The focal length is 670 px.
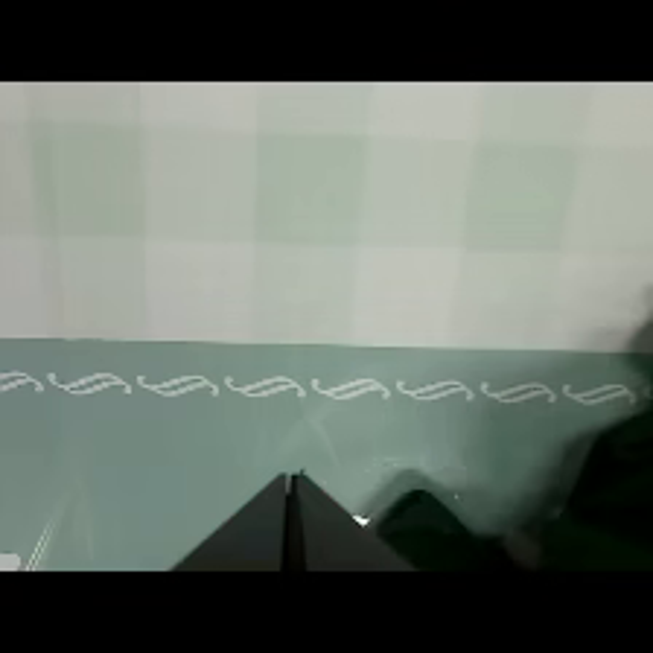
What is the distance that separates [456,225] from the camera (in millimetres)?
272

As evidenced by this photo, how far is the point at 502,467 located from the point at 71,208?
22.5cm

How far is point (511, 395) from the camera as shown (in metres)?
0.304

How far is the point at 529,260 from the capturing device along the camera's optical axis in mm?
280

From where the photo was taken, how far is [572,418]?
1.020 feet

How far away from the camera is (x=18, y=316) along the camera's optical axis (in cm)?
27.5

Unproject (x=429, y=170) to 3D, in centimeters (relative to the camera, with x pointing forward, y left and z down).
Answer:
(26.3, -5.8, -7.6)

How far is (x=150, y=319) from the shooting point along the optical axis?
0.279m

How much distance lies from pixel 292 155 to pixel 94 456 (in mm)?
158

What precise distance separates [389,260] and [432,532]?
0.135 metres

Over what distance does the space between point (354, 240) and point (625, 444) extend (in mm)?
166

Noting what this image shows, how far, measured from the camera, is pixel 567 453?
318 mm

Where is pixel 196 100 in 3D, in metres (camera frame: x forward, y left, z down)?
(0.246, 0.032, -0.097)

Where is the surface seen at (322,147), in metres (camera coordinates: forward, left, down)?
(0.256, -0.015, -0.083)

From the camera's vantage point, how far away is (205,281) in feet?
0.899

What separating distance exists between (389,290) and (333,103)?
7.8cm

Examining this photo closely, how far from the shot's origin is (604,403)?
309 millimetres

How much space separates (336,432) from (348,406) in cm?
1.4
